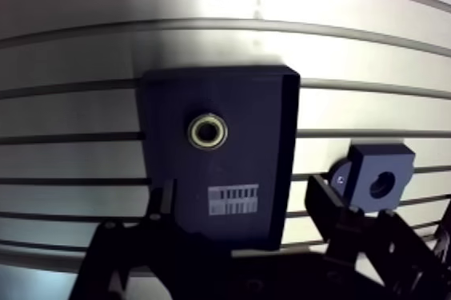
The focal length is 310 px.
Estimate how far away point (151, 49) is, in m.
0.243
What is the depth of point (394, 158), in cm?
26.6
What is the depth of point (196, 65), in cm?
25.0
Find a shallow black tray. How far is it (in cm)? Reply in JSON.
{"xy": [260, 112], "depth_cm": 26.4}
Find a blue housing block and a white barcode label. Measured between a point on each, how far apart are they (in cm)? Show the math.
Blue housing block: pixel (380, 179), depth ≈ 29.9 cm
White barcode label: pixel (233, 199), depth ≈ 30.6 cm
Difference across the image ≈ 17.3 cm
Depth difference = 30.6 - 29.9 = 0.7 cm
Straight-line distance = √(difference across the image² + depth difference²) = √(17.3² + 0.7²) = 17.3 cm
